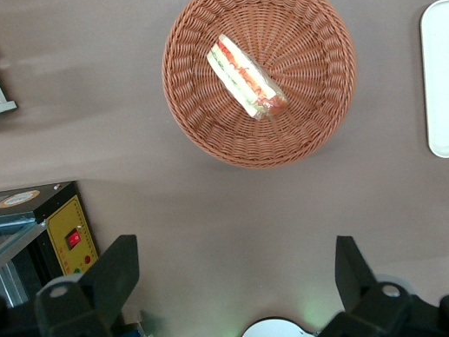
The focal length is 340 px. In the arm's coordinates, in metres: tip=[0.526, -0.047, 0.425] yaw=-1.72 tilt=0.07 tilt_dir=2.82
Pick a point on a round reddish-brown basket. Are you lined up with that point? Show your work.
Round reddish-brown basket: at (273, 15)
Where the gripper would land: (256, 120)
Error right in the image ≈ 0.024 m
Error up in the image ≈ 0.144 m
Image right, in the arm's axes = (cos(yaw), sin(yaw)) = (cos(-1.72), sin(-1.72)) = (-0.149, -0.989)
Image up, in the arm's axes = (-sin(yaw), cos(yaw)) = (0.989, -0.149)
Move = error right × image right + error up × image up = 0.024 × (-0.149, -0.989) + 0.144 × (0.989, -0.149) = (0.139, -0.045) m
Target = tip + move = (0.526, -0.047) + (0.139, -0.045) = (0.665, -0.092) m
Distance to move = √(0.139² + (-0.045)²) = 0.146 m
Lined up (within 0.02 m)? 0.146 ≥ 0.02, so no
